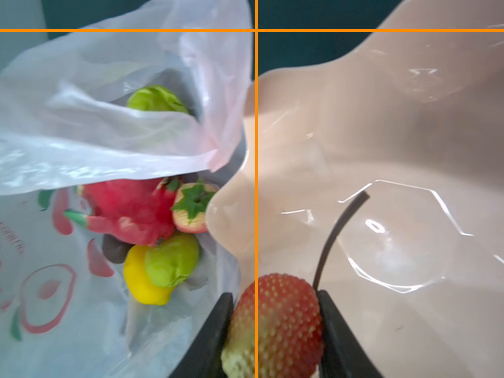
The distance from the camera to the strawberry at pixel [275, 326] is 7 cm.
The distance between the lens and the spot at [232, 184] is 16 cm.
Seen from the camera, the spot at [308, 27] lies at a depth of 16 cm.
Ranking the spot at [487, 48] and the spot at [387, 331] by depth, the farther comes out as the spot at [387, 331].
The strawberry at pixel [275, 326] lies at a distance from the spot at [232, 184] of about 11 cm.
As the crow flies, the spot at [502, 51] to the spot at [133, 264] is 37 cm.
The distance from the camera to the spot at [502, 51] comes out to 8 cm.
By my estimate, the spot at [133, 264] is 29 cm from the camera.
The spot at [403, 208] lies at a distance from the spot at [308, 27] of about 15 cm.
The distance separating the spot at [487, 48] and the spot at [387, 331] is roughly 17 cm.
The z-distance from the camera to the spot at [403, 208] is 14 cm.
